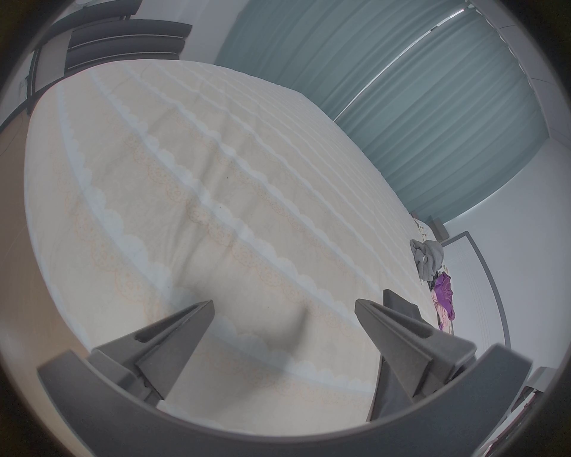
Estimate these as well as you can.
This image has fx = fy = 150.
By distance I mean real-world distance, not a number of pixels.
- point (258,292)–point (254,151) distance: 0.188m
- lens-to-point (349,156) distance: 0.591m
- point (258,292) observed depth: 0.120m
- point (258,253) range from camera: 0.139m
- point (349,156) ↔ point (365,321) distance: 0.669m
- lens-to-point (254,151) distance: 0.207m
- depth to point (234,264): 0.120m
